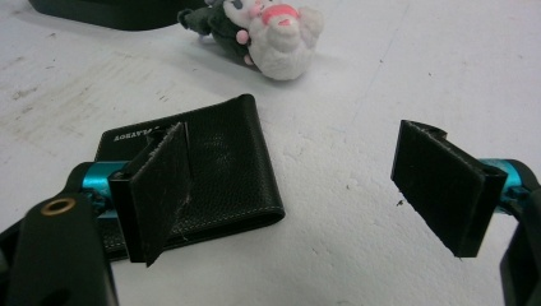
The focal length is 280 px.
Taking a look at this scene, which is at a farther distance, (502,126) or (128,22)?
(128,22)

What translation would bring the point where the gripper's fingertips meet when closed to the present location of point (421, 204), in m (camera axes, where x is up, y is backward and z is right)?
(-0.011, 0.021, 0.042)

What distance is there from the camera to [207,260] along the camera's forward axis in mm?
142

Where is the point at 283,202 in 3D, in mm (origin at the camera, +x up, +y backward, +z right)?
(-28, -160, 8)

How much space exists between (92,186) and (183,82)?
182 millimetres

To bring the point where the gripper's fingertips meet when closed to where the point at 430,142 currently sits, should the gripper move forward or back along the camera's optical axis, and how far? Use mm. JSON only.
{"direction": "back", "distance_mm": 25}

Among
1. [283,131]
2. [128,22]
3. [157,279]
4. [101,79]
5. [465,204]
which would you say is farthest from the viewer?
[128,22]

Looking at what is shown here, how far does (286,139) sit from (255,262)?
83 mm

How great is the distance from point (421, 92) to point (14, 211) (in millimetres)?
289

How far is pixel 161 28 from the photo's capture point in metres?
0.311

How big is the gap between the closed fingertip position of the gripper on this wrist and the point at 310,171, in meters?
0.061

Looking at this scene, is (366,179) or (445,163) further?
(366,179)

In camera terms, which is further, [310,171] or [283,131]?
[283,131]

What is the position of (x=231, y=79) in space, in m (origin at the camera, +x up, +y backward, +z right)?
(0.063, -0.239, -0.033)

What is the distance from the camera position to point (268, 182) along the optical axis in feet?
0.509

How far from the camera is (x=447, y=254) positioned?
0.434 feet

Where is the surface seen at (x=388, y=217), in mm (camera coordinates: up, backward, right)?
(-35, -147, 63)

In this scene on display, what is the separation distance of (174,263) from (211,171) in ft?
0.173

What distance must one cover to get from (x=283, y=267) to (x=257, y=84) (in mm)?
148

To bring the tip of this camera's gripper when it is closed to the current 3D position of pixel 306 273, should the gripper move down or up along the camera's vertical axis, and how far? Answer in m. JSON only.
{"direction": "down", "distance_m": 0.052}

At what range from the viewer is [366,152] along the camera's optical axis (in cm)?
17.6

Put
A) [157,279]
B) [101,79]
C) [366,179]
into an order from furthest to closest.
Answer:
[101,79] > [366,179] > [157,279]

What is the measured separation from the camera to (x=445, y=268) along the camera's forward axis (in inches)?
5.08

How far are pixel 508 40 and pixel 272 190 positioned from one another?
251 mm

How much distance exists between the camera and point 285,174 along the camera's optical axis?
0.563ft

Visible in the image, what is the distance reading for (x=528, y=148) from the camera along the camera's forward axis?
16.7cm

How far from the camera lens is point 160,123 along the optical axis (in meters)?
0.196
